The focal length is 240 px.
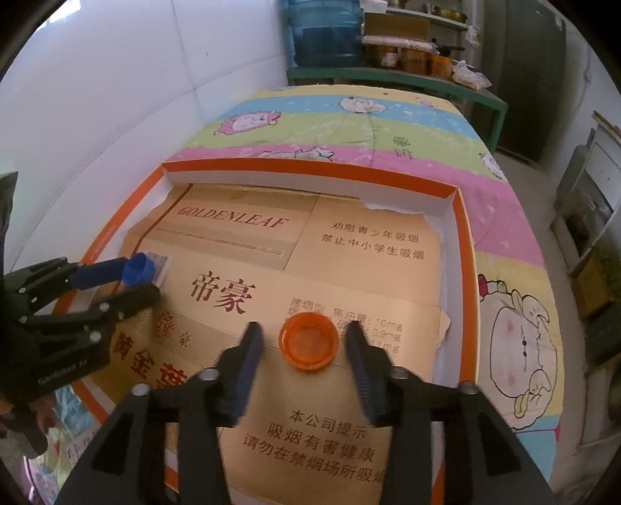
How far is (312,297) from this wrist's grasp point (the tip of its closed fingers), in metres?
0.02

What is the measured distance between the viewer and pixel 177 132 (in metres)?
0.33

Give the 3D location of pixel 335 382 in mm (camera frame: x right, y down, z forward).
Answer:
(16, 60, 113)

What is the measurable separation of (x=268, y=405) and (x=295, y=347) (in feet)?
0.12

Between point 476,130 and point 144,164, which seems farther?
point 476,130

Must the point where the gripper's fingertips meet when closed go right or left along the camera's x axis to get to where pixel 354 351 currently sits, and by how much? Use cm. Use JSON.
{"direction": "right", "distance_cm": 2.1}

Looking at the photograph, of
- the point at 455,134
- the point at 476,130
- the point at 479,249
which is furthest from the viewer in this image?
the point at 476,130

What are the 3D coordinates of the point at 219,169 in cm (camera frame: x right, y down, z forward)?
(-8.4, -9.4, 20.9)

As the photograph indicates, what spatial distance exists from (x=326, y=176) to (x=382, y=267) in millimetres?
88

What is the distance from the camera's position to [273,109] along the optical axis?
0.37m

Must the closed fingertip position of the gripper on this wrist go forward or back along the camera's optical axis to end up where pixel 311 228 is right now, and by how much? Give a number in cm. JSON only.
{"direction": "forward", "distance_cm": 4.6}

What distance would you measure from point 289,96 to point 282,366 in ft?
1.70

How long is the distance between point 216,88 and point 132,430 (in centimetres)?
55.5

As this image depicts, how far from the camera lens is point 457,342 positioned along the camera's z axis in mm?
106

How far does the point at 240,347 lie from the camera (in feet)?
0.32

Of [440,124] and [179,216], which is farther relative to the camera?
[440,124]

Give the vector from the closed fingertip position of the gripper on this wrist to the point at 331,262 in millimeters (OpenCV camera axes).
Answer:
(16, -39, 25)

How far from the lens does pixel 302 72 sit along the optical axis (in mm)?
641

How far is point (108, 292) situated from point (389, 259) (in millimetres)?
231

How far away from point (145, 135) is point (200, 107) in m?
0.15

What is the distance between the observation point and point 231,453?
0.309 feet

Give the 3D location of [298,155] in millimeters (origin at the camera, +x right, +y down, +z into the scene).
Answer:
(-8, -122, 244)

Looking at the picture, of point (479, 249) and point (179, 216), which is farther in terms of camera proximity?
point (179, 216)

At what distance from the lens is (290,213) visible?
0.19 m

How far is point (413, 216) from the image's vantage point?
17.2 cm

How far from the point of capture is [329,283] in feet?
0.47

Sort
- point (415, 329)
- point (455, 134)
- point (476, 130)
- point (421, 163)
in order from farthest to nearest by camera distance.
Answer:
point (476, 130) > point (455, 134) > point (421, 163) > point (415, 329)
